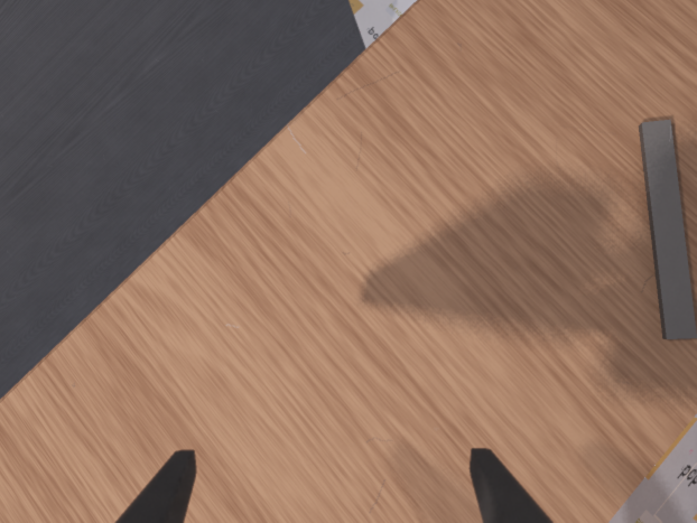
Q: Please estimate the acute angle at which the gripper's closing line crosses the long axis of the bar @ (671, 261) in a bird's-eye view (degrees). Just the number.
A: 87
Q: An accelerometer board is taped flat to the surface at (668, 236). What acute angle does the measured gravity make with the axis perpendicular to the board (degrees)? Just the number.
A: 0
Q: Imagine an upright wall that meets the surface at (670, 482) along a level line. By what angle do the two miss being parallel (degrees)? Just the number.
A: 0
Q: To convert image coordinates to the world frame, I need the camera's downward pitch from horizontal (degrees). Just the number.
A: 78
